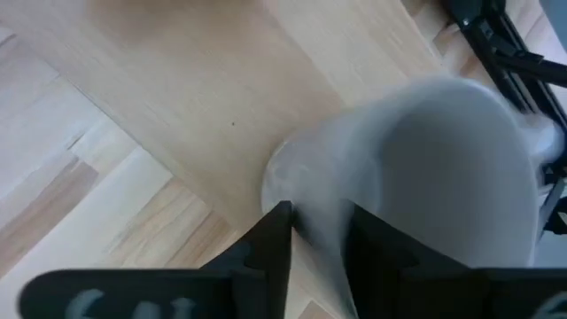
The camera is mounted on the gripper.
How far do I shift left or right to line up with the mug at (443, 168)?
A. left by 7.0 centimetres B. right by 7.0 centimetres
B
